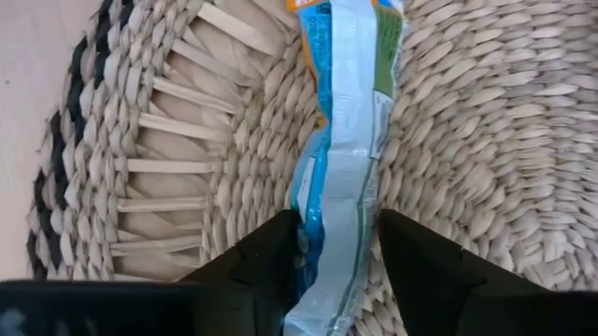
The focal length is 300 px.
Q1. Please report how much more distance separates the camera from point x=182, y=145 than from the silvery-blue bar near x=341, y=140. [cm]
A1. 2.1cm.

Q2. Kindly provide the distance between point x=416, y=75 and the silvery-blue bar near x=341, y=140.
A. 4.4cm
B. 3.1cm
A2. A

Q3. How far into the scene is point x=432, y=183, counting from the camera?
A. 16.8cm
B. 6.7cm
C. 10.6cm
D. 4.2cm
A3. C

Q4. depth from camera for point x=511, y=243
A. 10.4cm
B. 6.6cm
A4. A

